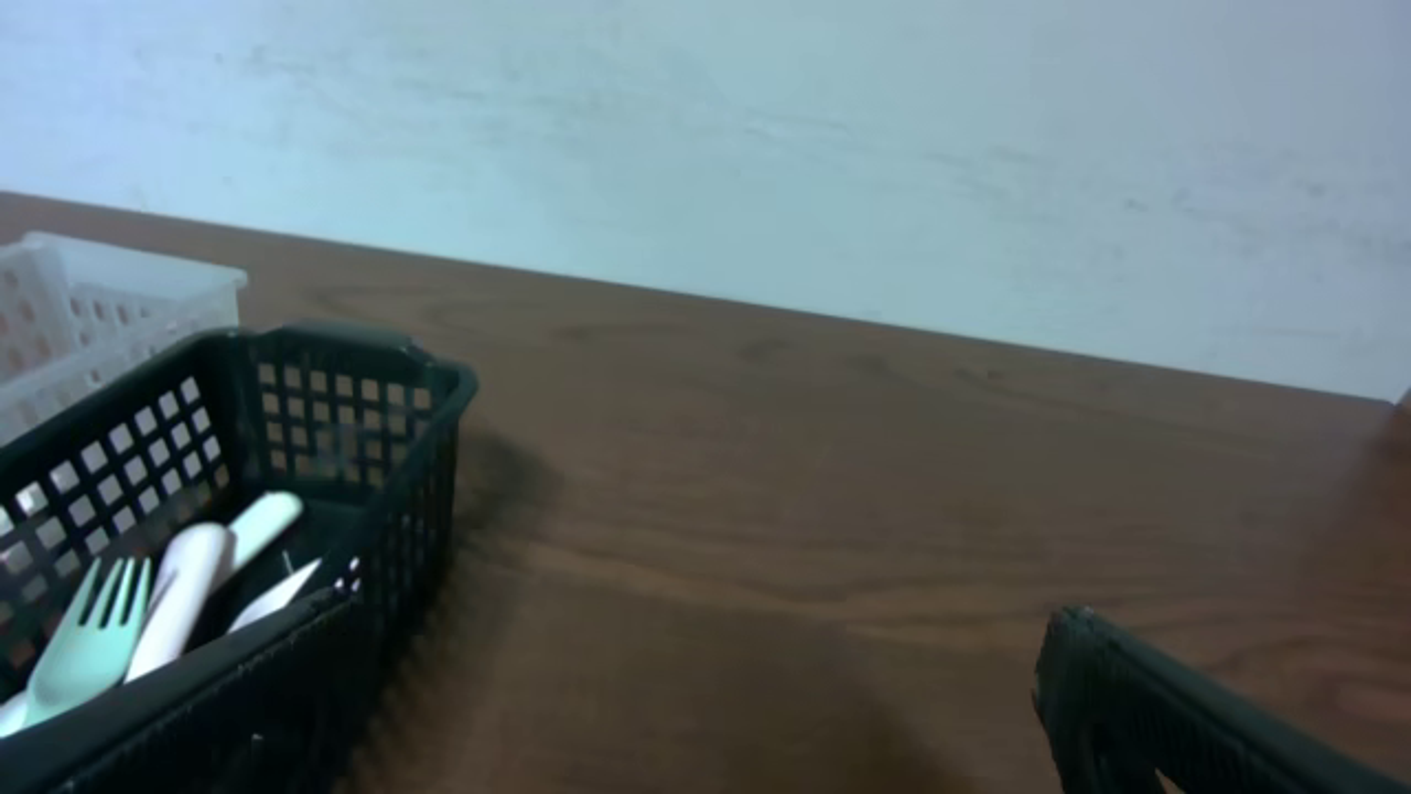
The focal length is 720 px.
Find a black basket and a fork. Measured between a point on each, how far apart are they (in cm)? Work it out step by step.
Black basket: at (311, 409), depth ≈ 32.5 cm
Fork: at (80, 669), depth ≈ 24.1 cm
Offset across the image ≈ 9.3 cm
Depth offset = 32.5 − 24.1 = 8.4 cm
Total distance = √(offset across the image² + depth offset²) = √(9.3² + 8.4²) = 12.5 cm
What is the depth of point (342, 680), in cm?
9.1
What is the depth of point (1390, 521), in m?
0.451
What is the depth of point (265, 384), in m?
0.317
